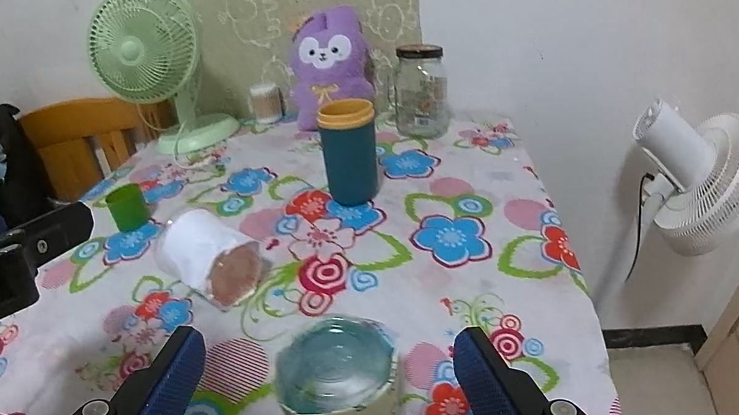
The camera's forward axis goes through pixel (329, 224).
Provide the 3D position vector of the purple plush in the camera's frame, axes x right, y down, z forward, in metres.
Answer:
[0.002, -0.303, 0.591]
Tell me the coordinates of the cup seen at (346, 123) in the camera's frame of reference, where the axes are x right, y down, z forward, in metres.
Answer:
[0.018, -0.109, 0.374]
